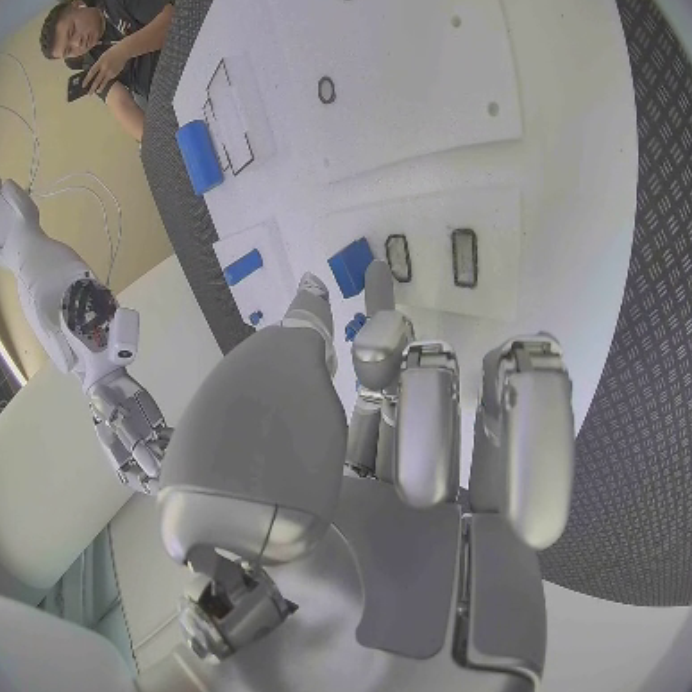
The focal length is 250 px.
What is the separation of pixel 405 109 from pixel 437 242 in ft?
0.17

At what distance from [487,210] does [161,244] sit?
1.53m

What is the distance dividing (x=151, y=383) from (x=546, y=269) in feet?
5.25

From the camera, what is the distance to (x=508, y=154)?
0.234ft

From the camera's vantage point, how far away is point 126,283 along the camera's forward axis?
958 millimetres

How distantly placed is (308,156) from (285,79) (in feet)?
0.15

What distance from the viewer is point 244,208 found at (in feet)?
0.68

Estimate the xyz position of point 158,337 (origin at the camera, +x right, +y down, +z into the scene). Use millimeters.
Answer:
(-1061, -35, 1120)

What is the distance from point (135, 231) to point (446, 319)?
4.851 ft

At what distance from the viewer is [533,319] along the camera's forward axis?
9.6cm

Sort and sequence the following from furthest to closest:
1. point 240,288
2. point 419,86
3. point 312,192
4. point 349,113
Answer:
point 240,288
point 312,192
point 349,113
point 419,86

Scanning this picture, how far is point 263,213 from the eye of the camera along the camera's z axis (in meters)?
0.19

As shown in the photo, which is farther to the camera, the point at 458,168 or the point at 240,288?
the point at 240,288

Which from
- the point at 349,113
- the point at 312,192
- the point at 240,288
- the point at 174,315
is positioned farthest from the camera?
the point at 174,315

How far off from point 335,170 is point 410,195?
0.05m

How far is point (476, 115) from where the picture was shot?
0.07 meters

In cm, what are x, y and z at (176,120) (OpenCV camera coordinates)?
(-23.1, -24.9, 22.5)

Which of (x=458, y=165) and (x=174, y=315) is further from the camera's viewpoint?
(x=174, y=315)

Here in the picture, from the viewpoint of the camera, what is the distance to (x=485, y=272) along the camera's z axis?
0.10 metres

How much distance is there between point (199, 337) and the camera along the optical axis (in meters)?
1.32

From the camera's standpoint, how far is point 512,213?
0.265ft

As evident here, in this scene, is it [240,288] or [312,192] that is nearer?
[312,192]

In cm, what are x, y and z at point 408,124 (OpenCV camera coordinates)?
(2.8, -7.7, 8.6)
